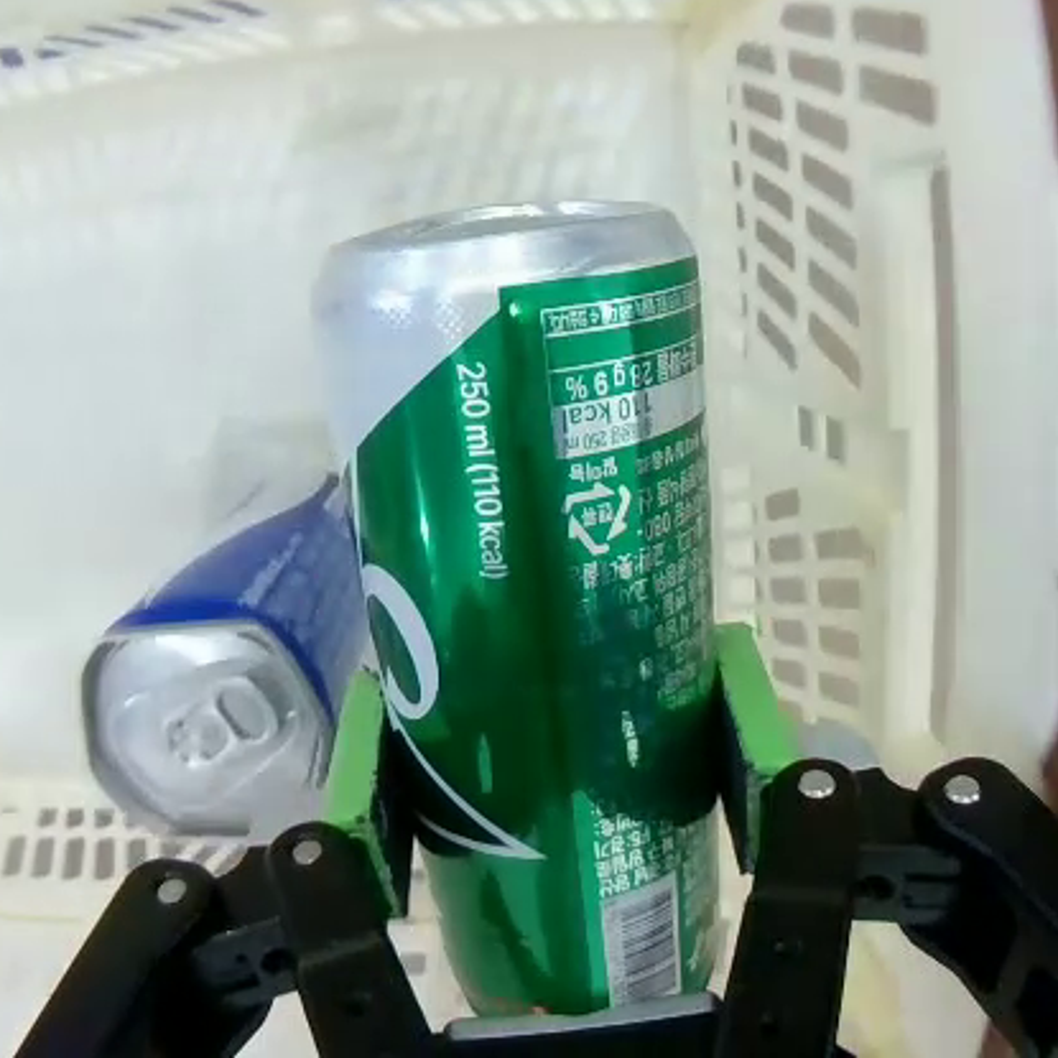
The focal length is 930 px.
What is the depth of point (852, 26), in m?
0.15
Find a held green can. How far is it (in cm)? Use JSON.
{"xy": [549, 574], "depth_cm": 11.0}
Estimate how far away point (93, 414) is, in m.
0.28
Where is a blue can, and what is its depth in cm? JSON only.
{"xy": [240, 651], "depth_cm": 16.7}
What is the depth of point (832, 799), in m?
0.10
